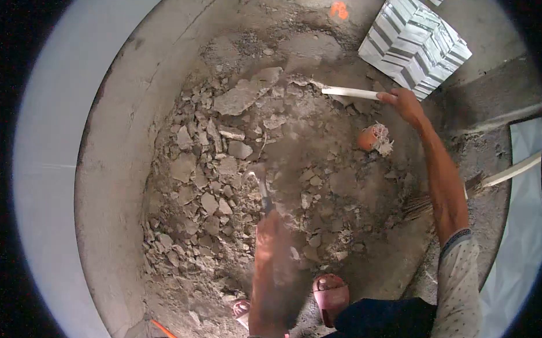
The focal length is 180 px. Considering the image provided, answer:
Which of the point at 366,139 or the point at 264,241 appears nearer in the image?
the point at 264,241

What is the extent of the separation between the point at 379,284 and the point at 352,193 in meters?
0.370

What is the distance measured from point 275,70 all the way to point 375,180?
0.440 meters

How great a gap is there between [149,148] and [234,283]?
483 mm

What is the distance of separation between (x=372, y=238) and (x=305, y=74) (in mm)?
532

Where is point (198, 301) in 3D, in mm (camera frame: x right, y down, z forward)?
(-278, 481, 479)

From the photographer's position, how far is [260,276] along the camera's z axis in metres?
0.345

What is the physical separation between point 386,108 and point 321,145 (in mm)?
251

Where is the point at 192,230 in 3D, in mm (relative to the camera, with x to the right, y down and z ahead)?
(-238, 181, 473)

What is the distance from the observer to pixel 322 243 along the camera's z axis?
0.451 m

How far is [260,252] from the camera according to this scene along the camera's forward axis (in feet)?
1.176

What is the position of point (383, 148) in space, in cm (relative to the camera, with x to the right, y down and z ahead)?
(28.1, -5.3, 38.2)

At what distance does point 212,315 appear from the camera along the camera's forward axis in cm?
47.2

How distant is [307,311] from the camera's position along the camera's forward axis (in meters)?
0.452

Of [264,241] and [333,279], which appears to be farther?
[333,279]

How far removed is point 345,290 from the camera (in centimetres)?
44.1

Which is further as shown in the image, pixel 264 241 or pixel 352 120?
pixel 352 120

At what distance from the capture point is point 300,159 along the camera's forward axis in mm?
466

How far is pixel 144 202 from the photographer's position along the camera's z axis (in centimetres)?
47.4

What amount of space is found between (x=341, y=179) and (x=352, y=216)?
0.365ft

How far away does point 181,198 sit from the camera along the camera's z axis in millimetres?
484
